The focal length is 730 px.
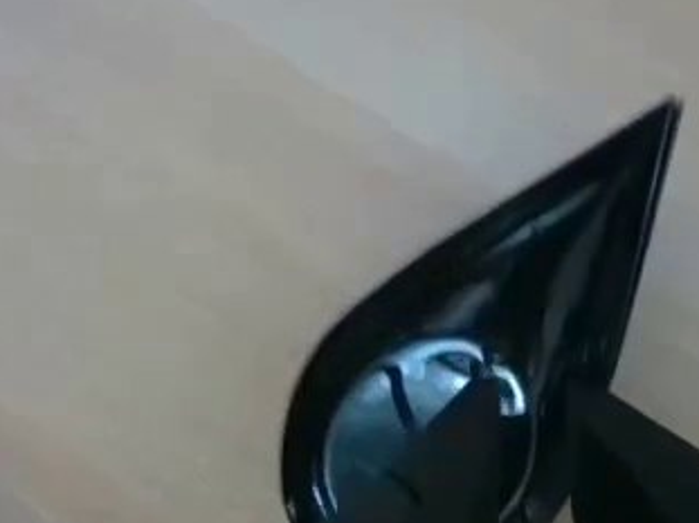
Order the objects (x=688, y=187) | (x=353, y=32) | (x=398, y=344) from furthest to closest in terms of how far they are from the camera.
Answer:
(x=353, y=32) > (x=688, y=187) > (x=398, y=344)

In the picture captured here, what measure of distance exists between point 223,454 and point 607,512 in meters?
0.082

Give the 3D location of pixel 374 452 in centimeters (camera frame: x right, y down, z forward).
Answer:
(0.4, 2.9, 11.1)

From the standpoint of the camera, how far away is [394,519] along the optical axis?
6.4 cm

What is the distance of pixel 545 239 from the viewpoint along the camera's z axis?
0.366ft

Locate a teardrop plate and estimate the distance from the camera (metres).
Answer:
(486,335), 0.109 metres

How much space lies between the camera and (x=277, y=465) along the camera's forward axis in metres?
0.140

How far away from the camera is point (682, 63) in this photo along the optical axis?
13.9 cm

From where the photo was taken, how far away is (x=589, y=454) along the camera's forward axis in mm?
86

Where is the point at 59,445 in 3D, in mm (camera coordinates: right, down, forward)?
(-55, 36, 150)

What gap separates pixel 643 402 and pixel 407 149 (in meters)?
0.067

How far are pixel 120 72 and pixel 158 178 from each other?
2.6 cm

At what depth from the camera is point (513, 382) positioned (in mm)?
108

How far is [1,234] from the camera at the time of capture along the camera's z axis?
162 mm

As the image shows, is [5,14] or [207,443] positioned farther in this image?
[5,14]

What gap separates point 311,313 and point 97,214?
0.049 metres

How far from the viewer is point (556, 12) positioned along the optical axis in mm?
146

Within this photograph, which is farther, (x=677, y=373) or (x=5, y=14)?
(x=5, y=14)
